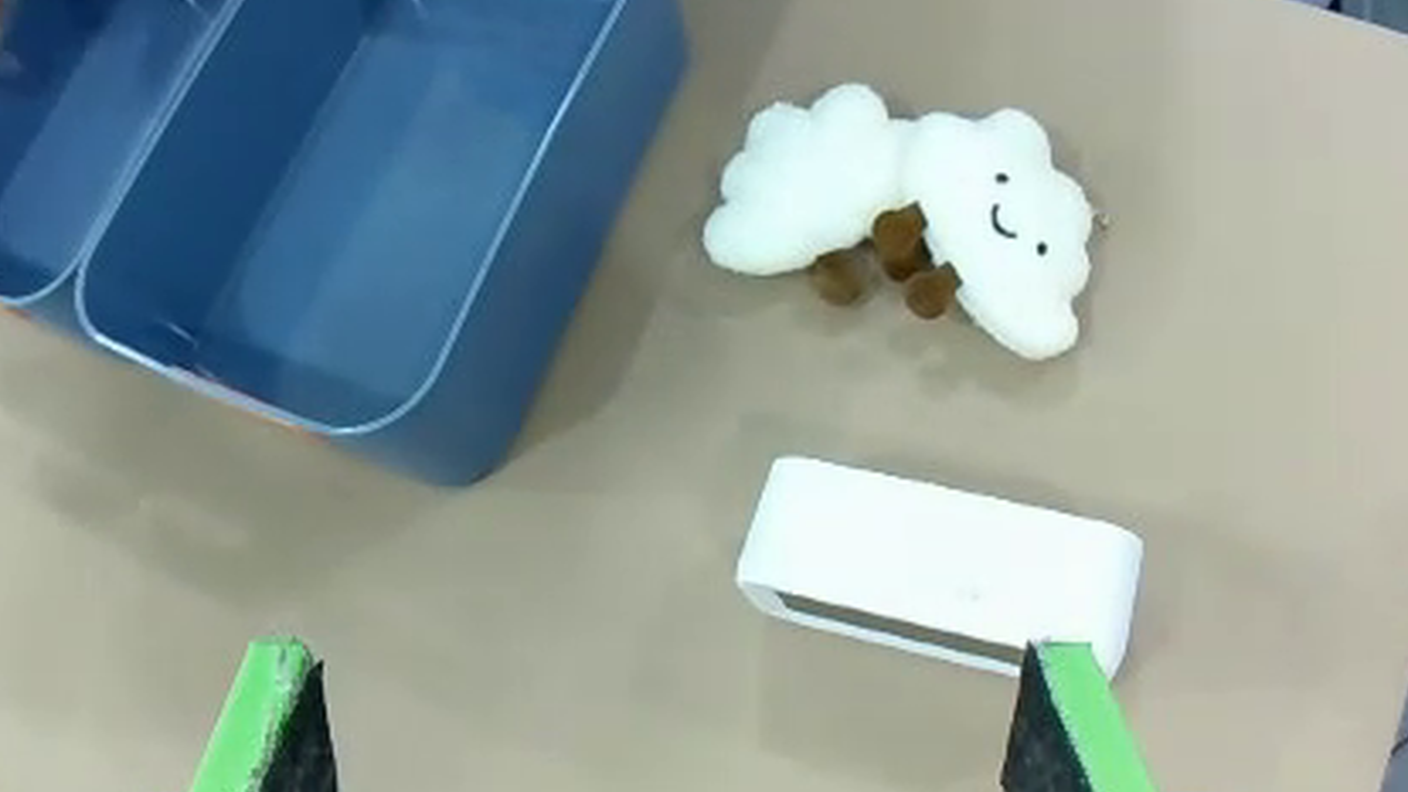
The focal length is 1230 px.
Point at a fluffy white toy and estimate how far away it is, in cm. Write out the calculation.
Pixel: (814, 171)
Endpoints: (722, 205), (902, 155)
Size in the image = sqrt((902 - 722)^2 + (205 - 155)^2) = 187 px
Actual size ≈ 7.9 cm
Distance = focal length * actual size / size in the image = 1230 * 7.9 / 187 = 52.0 cm
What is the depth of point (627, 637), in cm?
49.0
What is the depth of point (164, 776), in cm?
51.8
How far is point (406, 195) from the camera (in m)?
0.602
